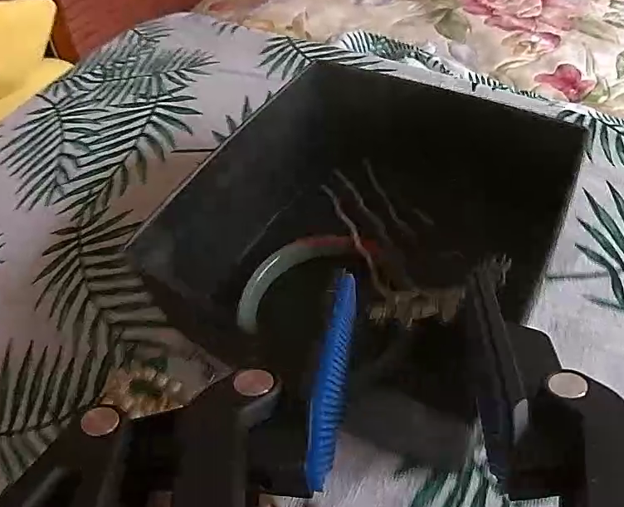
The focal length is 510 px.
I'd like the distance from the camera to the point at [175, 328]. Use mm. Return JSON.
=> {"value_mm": 214}
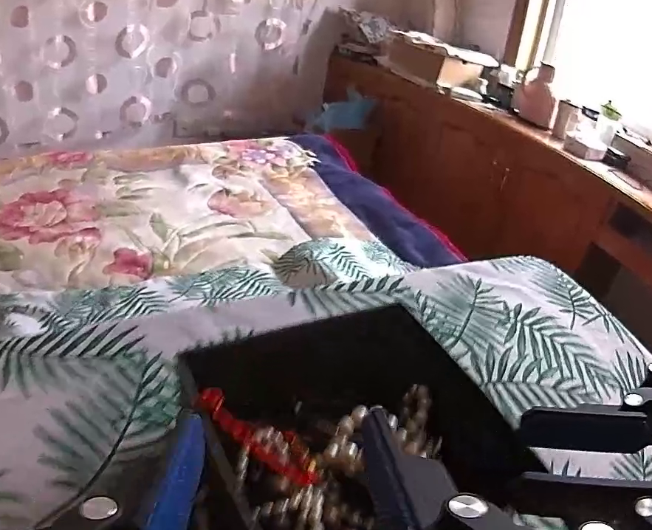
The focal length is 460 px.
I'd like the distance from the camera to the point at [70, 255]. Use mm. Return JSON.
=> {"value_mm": 760}
